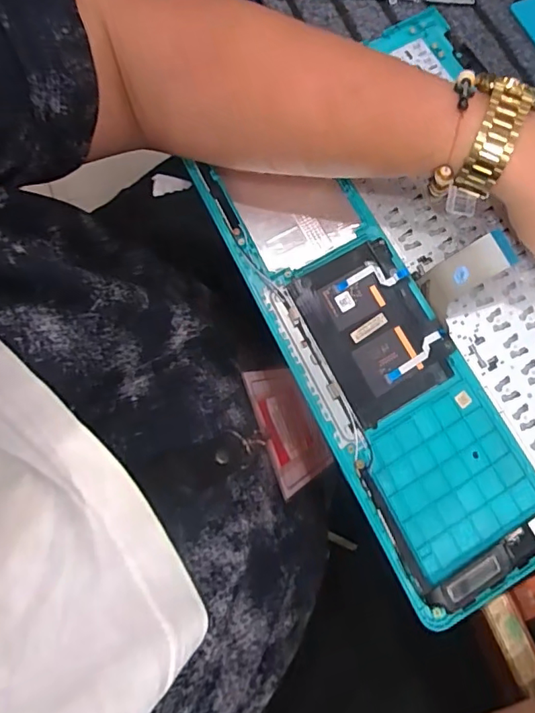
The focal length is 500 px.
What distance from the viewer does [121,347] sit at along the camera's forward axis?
1.015ft

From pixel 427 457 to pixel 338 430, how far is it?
0.056 m

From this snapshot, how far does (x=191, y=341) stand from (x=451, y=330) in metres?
0.181

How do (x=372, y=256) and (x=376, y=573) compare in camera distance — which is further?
(x=376, y=573)

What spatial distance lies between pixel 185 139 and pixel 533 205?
8.21 inches

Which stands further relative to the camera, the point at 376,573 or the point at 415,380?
the point at 376,573

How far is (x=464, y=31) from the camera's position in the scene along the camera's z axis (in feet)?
1.127

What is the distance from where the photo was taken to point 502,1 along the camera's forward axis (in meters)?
0.341

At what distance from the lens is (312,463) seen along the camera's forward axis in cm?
45.2

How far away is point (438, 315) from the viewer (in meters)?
0.312

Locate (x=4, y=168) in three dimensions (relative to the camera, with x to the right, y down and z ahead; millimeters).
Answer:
(-125, -98, 265)

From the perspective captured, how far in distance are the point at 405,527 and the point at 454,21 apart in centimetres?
37.8

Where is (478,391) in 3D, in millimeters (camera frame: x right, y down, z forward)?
(133, 19, 303)

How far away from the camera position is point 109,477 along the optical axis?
0.902ft

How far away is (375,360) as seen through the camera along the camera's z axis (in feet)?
1.054

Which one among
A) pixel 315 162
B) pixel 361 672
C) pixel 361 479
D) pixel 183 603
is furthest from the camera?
pixel 361 672

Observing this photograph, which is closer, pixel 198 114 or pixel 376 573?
pixel 198 114

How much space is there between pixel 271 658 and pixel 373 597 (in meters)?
0.135

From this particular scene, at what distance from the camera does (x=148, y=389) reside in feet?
1.119

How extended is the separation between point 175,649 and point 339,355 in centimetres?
16.2

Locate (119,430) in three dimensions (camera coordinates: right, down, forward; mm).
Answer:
(-75, 33, 318)

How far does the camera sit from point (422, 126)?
23.5cm

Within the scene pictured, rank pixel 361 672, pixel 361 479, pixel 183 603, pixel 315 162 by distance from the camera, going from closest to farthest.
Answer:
pixel 183 603 < pixel 315 162 < pixel 361 479 < pixel 361 672
